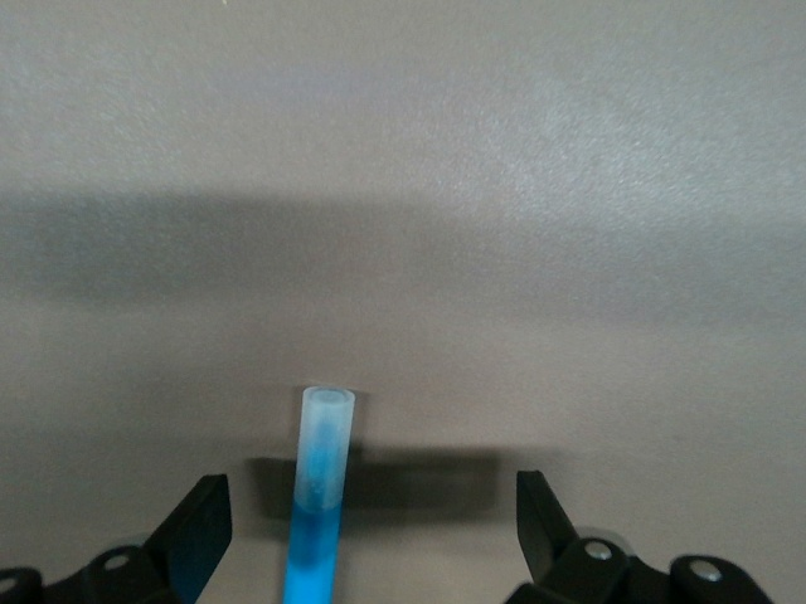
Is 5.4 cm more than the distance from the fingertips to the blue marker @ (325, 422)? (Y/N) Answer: Y
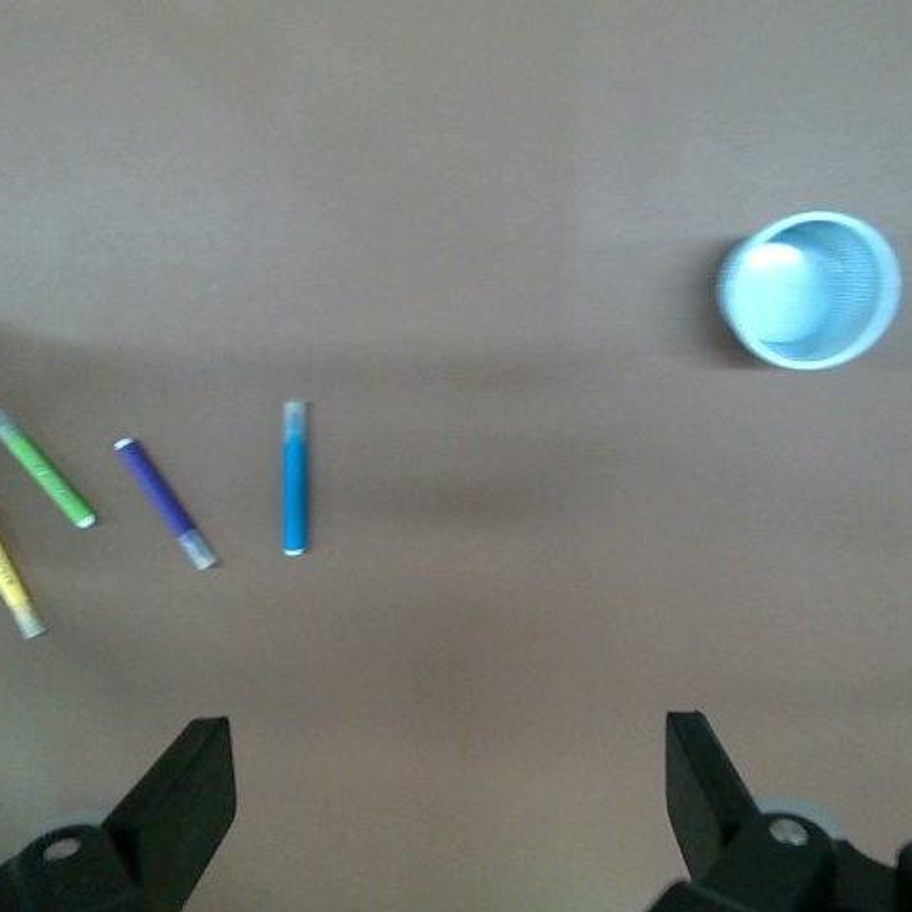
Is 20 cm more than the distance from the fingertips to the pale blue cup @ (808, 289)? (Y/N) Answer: N
